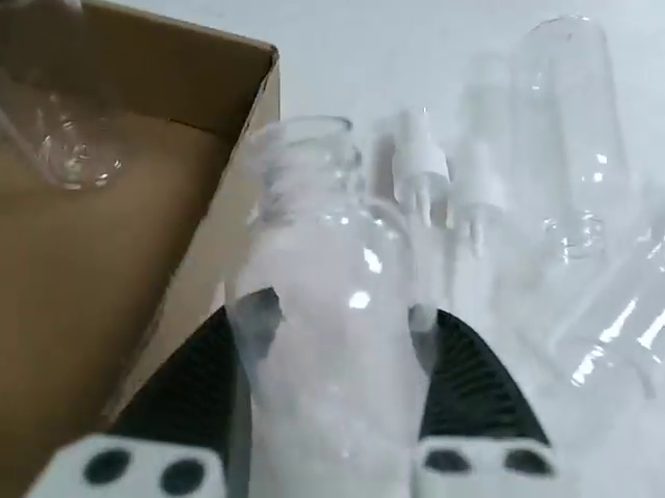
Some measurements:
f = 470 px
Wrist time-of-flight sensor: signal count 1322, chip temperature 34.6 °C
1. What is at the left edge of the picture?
It is an open brown cardboard box with a clear item inside.
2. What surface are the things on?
A plain white surface
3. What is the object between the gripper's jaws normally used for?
Holding liquids
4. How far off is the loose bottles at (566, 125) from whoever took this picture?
9.1 inches
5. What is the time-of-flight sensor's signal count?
The signal count is 1322.
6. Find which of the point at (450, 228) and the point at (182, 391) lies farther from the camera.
the point at (450, 228)
